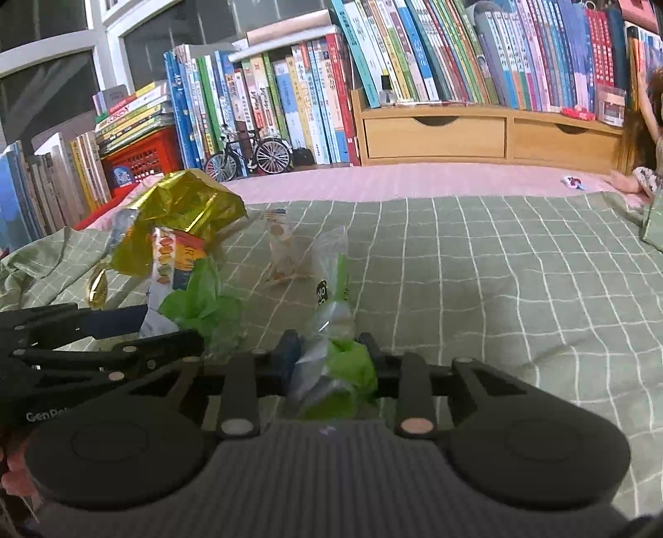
Work out how far the point at (295,312) is from the camera's viewpoint. Report lengths in centimeters. Just the number. 22.2
Distance from the point at (393,73) to the point at (355,60)? Report lengths in centimeters. Just the number. 6.8
Tell me whether the point at (93,162) is closer to the camera than the point at (390,272). no
How far does the point at (343,37) lie from the point of view of this shot? Report lengths in centimeters. Just the number. 40.5
what is distance of the point at (393,73) to the camera
Report lengths in centimeters. Just the number. 44.8
is the point at (257,186) further away than 90 centimetres from cam no
Looking at this photo, what's the depth of the point at (355,60)? Report lengths in centimeters. Just the number. 43.2
